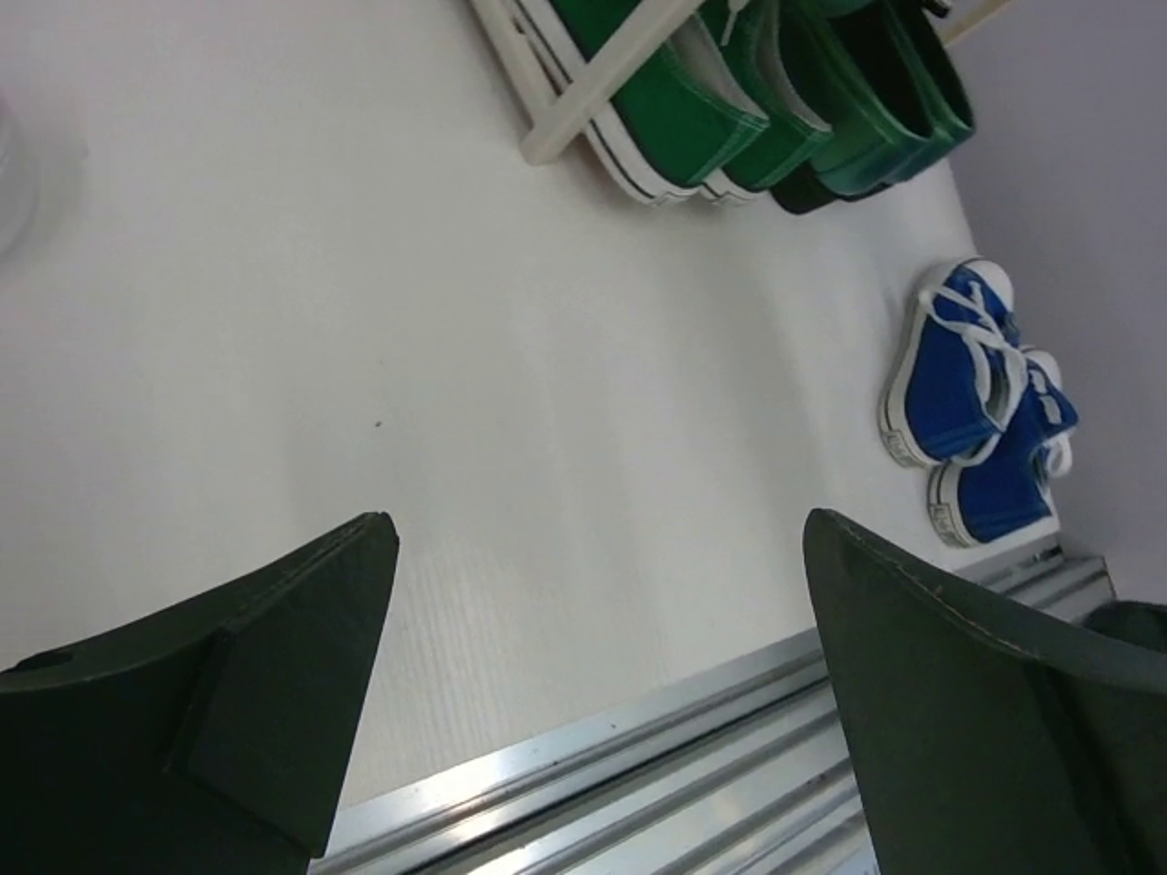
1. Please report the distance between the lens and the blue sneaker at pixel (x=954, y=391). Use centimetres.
About 51.1 cm
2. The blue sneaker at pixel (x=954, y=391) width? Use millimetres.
About 94 mm
